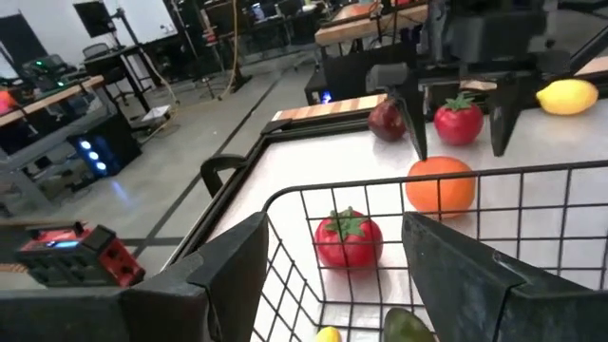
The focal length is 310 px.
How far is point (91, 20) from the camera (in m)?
3.110
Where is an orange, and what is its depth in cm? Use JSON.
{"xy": [457, 188], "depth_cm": 33.0}
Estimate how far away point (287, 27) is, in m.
3.922
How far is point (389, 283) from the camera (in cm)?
31.0
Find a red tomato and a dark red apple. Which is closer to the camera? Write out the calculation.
Red tomato: pixel (459, 117), depth ~ 45.0 cm
Dark red apple: pixel (385, 122), depth ~ 51.6 cm
Compare the depths: 45.0 < 51.6
Closer to the camera: red tomato
